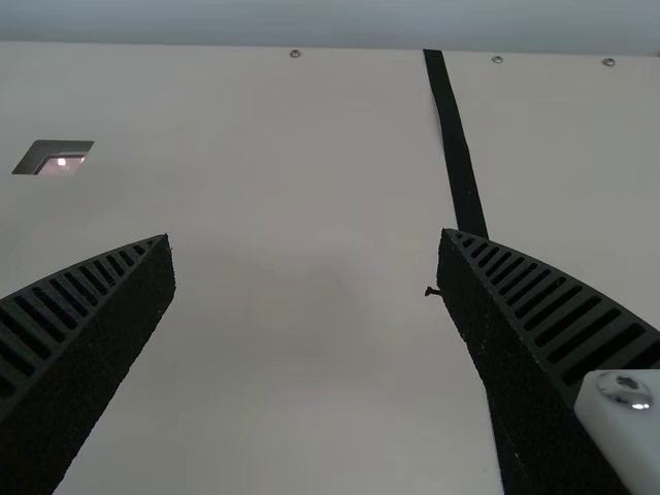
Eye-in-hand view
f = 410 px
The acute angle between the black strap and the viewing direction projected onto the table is 2 deg.
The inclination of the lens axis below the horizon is 53 deg.
